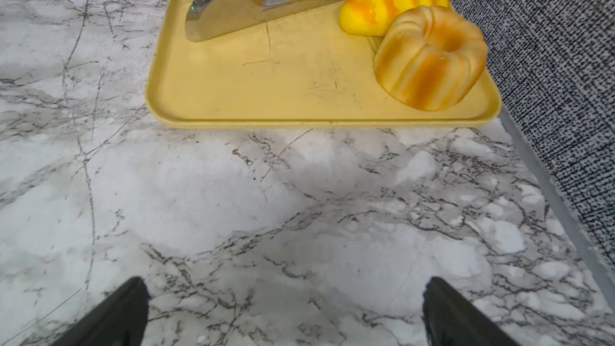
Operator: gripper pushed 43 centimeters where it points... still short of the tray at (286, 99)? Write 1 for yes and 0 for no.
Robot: 0
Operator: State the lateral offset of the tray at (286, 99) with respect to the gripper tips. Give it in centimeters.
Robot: 0.5 to the left
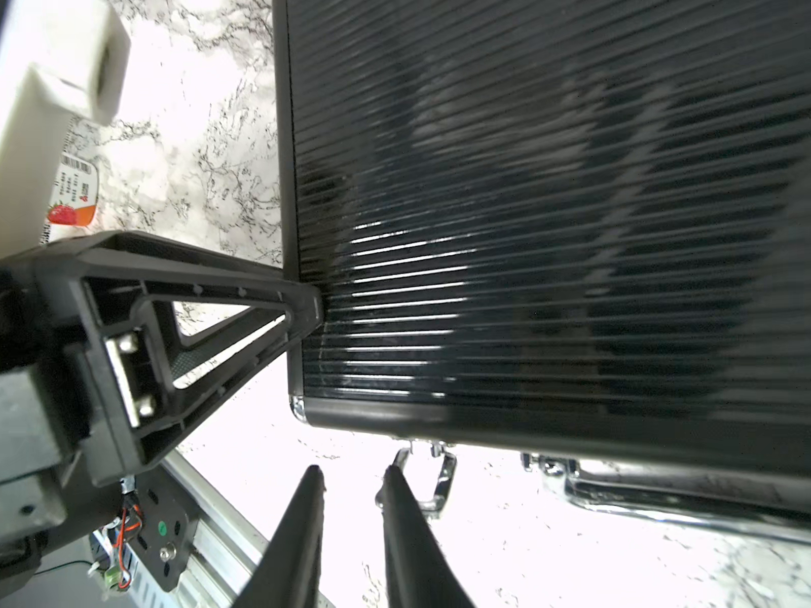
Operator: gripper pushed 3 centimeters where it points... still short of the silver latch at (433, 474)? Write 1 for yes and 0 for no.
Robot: 1
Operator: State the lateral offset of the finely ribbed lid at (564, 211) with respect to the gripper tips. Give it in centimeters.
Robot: 6.5 to the right
